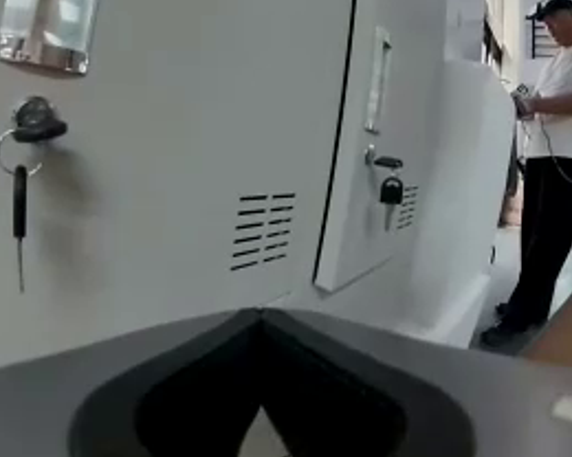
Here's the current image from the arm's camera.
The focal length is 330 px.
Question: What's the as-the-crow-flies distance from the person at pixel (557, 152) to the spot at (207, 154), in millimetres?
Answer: 1765mm.

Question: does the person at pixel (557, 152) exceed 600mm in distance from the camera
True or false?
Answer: True.

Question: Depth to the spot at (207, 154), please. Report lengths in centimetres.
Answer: 20.7cm.

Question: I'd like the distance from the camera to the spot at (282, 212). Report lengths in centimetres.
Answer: 28.3cm.

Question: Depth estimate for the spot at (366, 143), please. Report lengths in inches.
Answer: 12.8in.

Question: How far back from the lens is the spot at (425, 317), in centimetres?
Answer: 61.1cm.

